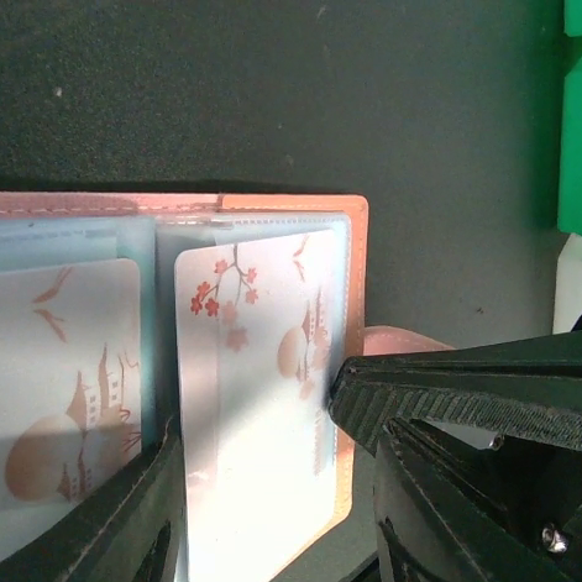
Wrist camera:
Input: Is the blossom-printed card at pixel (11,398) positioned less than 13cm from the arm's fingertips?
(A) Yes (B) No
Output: (A) Yes
